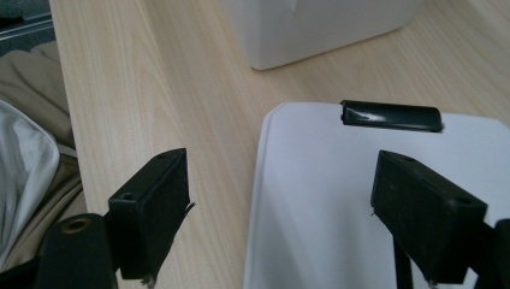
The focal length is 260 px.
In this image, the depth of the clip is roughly 18.2 centimeters.
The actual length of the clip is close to 6.7 centimeters.
